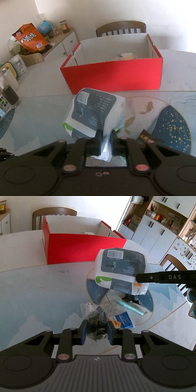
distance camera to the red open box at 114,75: 32.4 cm
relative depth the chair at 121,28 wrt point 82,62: 48.1 cm
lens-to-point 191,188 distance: 3.0 cm
